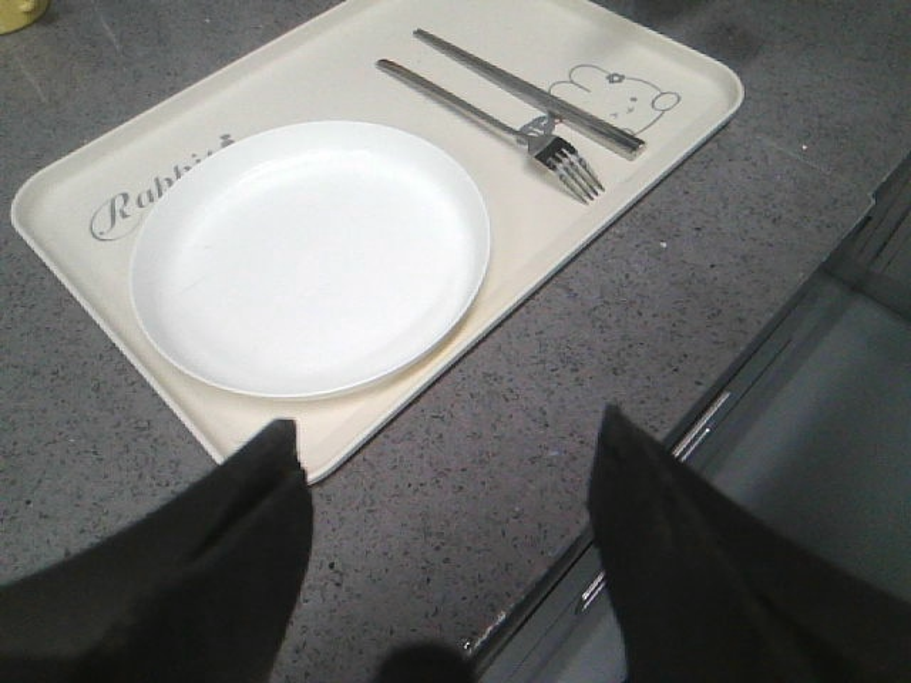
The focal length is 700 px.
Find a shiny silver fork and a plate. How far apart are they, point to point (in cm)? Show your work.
Shiny silver fork: pixel (548, 150), depth ≈ 39.5 cm
Plate: pixel (315, 256), depth ≈ 37.4 cm
Offset in the image plane ≈ 14.2 cm
Depth offset = 39.5 − 37.4 = 2.1 cm
Distance = √(offset in the image plane² + depth offset²) = √(14.2² + 2.1²) = 14.4 cm
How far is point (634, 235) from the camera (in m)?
0.379
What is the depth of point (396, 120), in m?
0.440
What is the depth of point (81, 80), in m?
0.483
